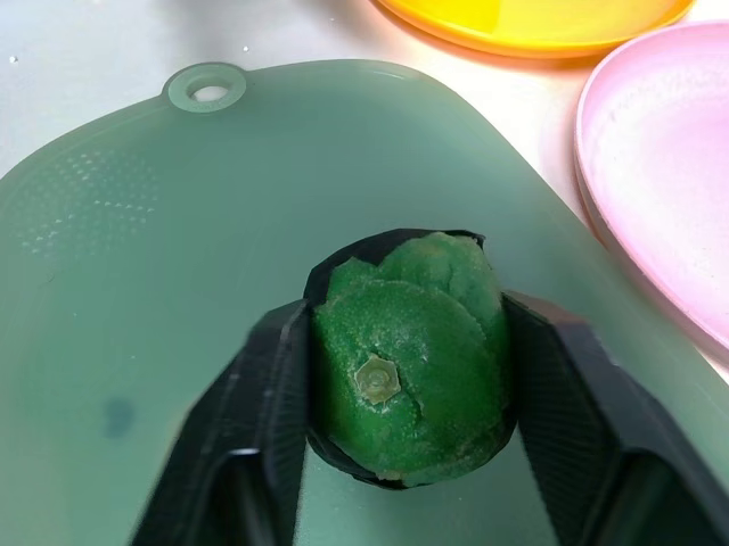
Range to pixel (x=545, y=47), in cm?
21.8 centimetres.
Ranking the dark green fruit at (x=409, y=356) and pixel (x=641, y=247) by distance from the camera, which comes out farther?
Pixel (x=641, y=247).
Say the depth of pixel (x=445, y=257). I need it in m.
0.092 metres.
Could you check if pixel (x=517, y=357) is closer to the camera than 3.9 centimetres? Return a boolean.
False
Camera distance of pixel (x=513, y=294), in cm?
9.7 centimetres.
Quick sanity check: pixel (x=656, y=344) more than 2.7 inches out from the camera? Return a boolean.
True
